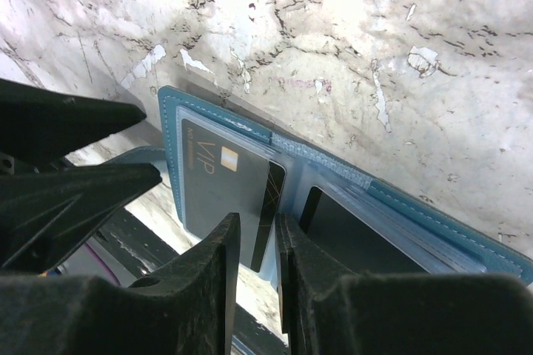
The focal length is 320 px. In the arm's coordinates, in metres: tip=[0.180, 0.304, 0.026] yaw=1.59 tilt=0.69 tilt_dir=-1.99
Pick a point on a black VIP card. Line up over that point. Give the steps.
Black VIP card: at (232, 179)
Going straight down, the gripper lands at: (262, 215)
Offset right in the picture ≈ -0.017 m
Offset up in the picture ≈ 0.014 m
Picture right, in the arm's axes = (cos(yaw), sin(yaw)) = (cos(1.59), sin(1.59)) = (-0.019, 1.000)
Picture up, in the arm's axes = (-sin(yaw), cos(yaw)) = (-1.000, -0.019)
Move = offset right × picture right + offset up × picture up = -0.017 × (-0.019, 1.000) + 0.014 × (-1.000, -0.019) = (-0.014, -0.017) m
Goal = tip + move = (0.180, 0.304) + (-0.014, -0.017) = (0.166, 0.287) m
Length of the move = √((-0.014)² + (-0.017)²) = 0.022 m
Lined up already (within 0.02 m)? 0.022 ≥ 0.02, so no
